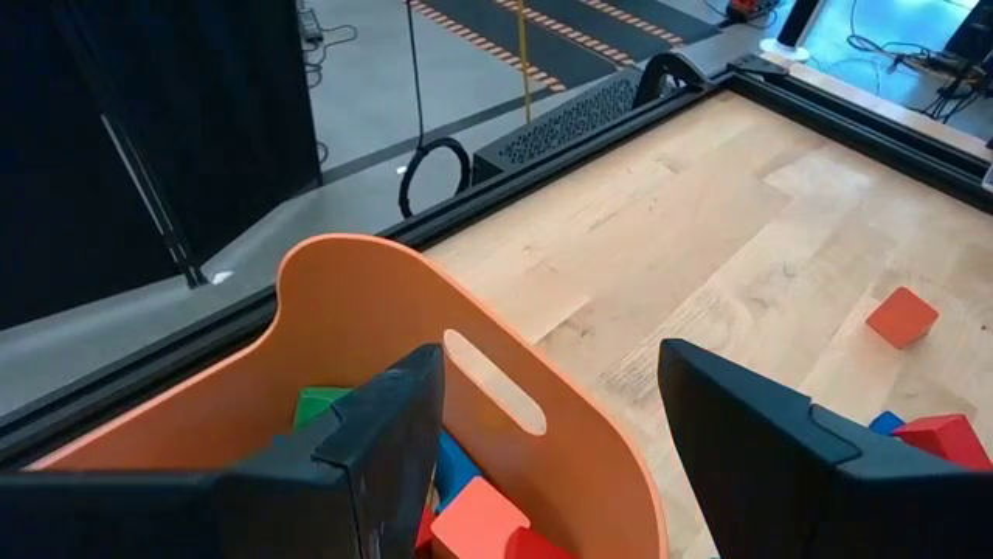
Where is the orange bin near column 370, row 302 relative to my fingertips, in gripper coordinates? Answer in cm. 7.1 cm left / 3.1 cm down / 11.8 cm forward
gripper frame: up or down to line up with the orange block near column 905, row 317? down
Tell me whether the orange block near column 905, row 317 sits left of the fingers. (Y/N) N
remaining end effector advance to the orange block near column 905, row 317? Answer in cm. around 23.7 cm
